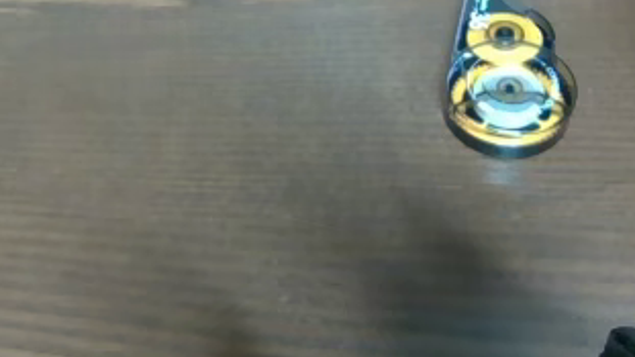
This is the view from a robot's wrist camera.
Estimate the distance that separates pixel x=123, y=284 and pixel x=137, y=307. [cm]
1.1 cm
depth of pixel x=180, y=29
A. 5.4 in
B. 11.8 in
B
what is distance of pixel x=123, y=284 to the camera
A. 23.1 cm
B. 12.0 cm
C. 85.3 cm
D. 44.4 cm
A
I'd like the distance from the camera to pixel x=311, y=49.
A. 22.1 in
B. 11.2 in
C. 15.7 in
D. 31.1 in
B
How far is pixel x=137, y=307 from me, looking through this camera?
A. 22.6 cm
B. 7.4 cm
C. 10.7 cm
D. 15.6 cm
A
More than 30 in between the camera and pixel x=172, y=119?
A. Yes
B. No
B
